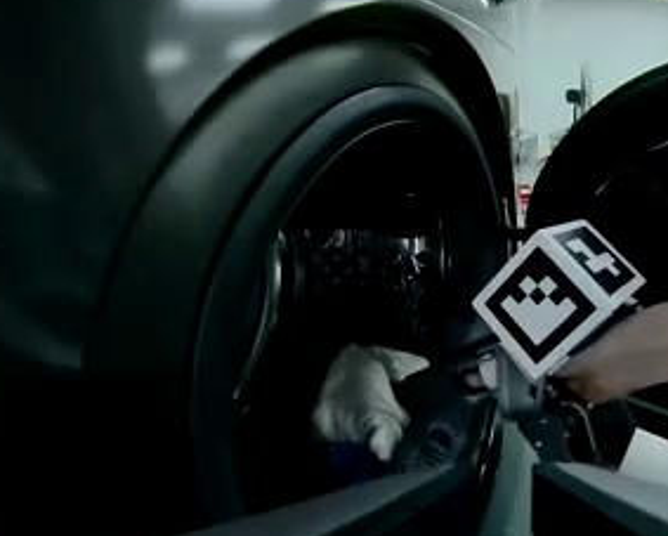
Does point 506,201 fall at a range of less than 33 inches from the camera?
Yes.

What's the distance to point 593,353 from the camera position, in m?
0.179 metres.

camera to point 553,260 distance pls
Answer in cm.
16.6 centimetres.

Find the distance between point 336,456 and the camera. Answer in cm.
42.3 centimetres.

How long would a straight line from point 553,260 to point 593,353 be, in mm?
76 millimetres.

